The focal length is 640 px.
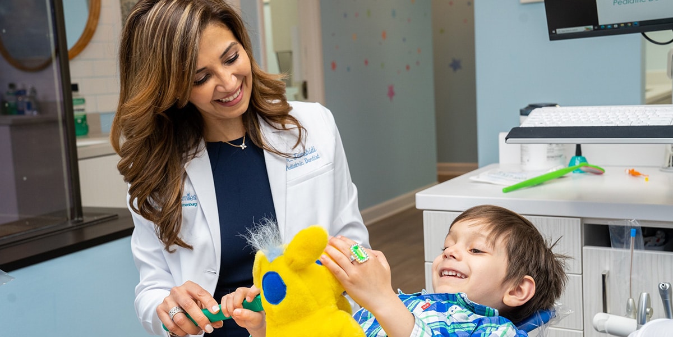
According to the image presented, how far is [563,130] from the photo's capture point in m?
1.47

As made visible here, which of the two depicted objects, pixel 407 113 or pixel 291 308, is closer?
pixel 291 308

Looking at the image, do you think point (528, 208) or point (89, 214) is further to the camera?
point (89, 214)

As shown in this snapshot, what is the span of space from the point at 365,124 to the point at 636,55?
2.94m

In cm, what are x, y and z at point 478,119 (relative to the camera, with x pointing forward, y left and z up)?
(234, -52, 18)

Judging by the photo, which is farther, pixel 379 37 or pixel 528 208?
pixel 379 37

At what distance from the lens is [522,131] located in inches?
59.5

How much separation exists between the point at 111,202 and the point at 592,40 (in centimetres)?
213

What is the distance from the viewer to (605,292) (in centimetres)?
154

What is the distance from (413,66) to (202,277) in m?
4.47

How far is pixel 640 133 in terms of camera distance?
137cm

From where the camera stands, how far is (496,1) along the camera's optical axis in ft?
7.40

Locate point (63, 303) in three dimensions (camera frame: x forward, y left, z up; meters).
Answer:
(1.92, 0.82, -0.40)

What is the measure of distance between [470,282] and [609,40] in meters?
1.32

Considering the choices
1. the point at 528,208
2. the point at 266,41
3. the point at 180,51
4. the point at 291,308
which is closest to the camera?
the point at 291,308

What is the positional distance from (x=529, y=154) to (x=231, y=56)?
1.19 m

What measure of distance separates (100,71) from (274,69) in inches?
59.2

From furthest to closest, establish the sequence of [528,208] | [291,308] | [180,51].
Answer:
[528,208]
[180,51]
[291,308]

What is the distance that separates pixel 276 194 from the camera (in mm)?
1351

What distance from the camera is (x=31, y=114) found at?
6.89ft

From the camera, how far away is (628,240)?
1282mm

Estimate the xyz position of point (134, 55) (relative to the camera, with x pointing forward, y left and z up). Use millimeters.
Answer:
(1250, 393, 220)

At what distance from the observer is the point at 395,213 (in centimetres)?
527
